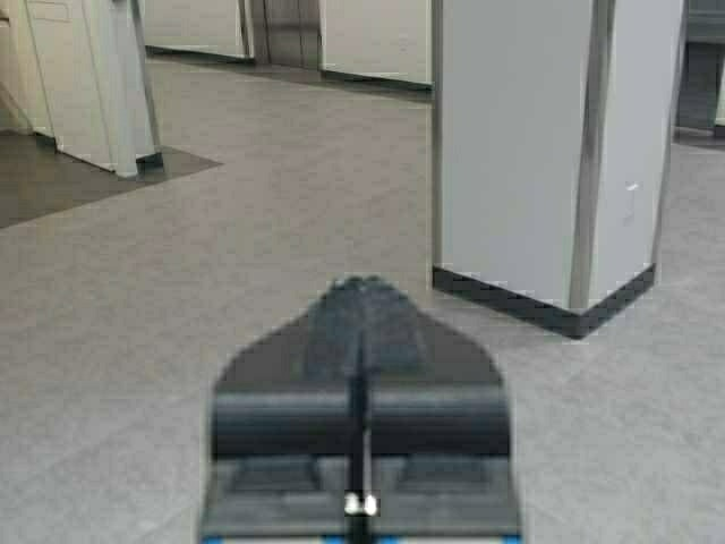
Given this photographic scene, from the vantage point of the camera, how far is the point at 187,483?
1.823 metres

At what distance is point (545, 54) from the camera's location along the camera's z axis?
211.4 cm

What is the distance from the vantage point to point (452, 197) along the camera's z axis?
8.292 feet

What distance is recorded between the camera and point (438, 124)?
2.373 m

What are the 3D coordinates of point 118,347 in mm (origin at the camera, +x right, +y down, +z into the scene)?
(-902, 306, 2438)

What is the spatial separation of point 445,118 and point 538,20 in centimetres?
47.2

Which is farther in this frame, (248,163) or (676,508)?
(248,163)

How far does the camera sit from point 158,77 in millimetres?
6842

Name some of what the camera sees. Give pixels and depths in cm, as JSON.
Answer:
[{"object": "doors", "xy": [289, 26], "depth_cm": 740.3}]

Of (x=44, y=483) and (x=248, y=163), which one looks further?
(x=248, y=163)

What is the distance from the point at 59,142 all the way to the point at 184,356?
113.70 inches

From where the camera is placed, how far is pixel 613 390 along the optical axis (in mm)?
2091

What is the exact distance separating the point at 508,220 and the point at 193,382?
111.1 centimetres

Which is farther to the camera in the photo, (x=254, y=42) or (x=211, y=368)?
(x=254, y=42)

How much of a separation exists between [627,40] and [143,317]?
1.850m

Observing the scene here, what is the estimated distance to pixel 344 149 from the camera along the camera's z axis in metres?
4.482

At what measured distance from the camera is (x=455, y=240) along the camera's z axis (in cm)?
258.1

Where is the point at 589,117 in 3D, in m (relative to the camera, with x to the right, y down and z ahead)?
(0.568, -0.395, 2.100)
